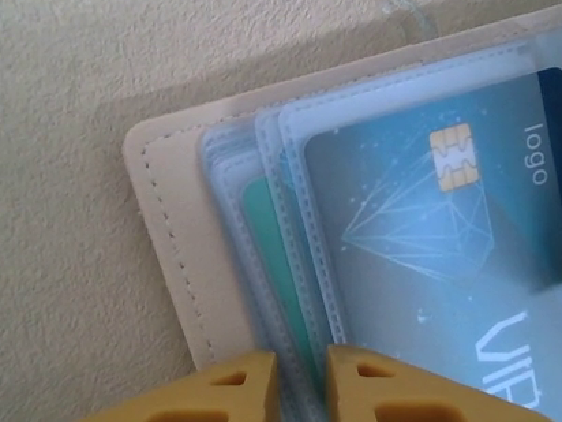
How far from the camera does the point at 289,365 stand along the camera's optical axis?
0.315ft

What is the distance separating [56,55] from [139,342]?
5.1 centimetres

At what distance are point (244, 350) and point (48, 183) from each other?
0.044 m

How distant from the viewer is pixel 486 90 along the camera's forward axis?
0.095 meters

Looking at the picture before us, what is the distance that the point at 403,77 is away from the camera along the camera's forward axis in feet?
0.309

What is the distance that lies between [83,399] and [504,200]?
0.271 feet

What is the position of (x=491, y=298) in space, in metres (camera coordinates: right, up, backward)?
(0.040, -0.016, -0.100)

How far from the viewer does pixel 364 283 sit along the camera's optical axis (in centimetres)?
9.4

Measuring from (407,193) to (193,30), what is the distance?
0.157ft

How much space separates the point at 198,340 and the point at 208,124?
0.124ft

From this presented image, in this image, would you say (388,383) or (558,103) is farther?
(558,103)

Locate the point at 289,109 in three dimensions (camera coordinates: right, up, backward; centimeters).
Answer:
(0.2, 1.7, -8.8)

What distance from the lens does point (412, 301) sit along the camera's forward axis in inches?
3.81

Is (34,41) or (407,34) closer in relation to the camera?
(34,41)

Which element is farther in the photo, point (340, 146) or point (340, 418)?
point (340, 146)

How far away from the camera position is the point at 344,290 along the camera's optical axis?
0.094 meters

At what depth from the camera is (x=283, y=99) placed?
96mm

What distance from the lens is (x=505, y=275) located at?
0.330 feet

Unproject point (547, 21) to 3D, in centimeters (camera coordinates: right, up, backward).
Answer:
(6.2, 4.4, -11.9)

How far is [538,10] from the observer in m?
0.121
